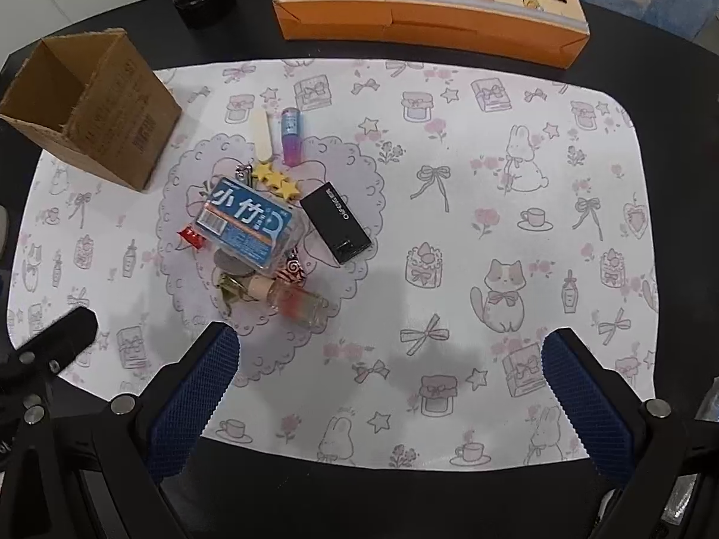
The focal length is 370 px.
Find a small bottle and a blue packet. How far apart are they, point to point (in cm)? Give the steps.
Small bottle: at (290, 116), depth ~ 32.9 cm
Blue packet: at (250, 224), depth ~ 27.5 cm
Difference across the image ~ 10.3 cm
Depth difference = 32.9 - 27.5 = 5.4 cm
Distance = sqrt(difference across the image**2 + depth difference**2) = sqrt(10.3**2 + 5.4**2) = 11.6 cm
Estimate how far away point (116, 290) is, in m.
0.299
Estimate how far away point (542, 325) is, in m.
0.296
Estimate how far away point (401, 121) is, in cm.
34.8
